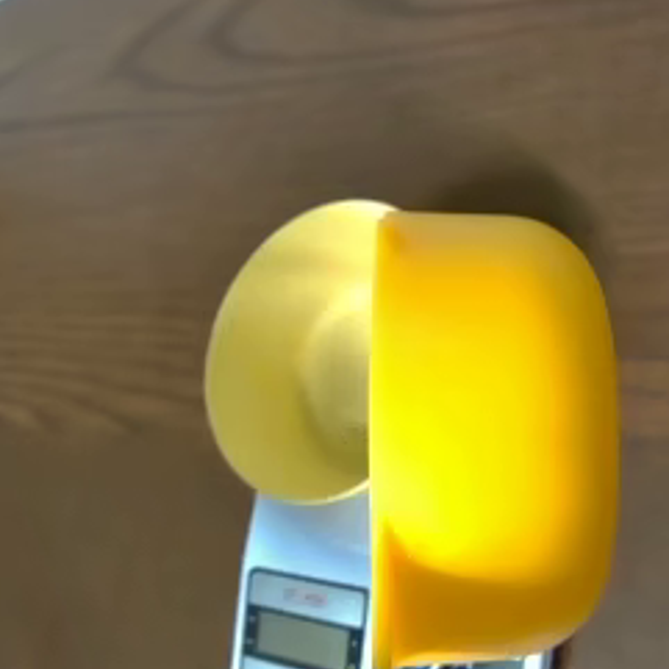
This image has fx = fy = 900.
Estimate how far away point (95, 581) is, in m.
0.511
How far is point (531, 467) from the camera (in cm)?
9.3
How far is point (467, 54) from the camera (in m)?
0.440
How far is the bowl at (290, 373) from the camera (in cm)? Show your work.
Actual size ≈ 11.4 cm
Edges: (279, 497), (306, 213)
Size in pixels = √((306 - 279)² + (497 - 213)²) = 285 px
Depth = focal length × actual size / size in pixels = 900 × 11.4 / 285 = 36.0 cm
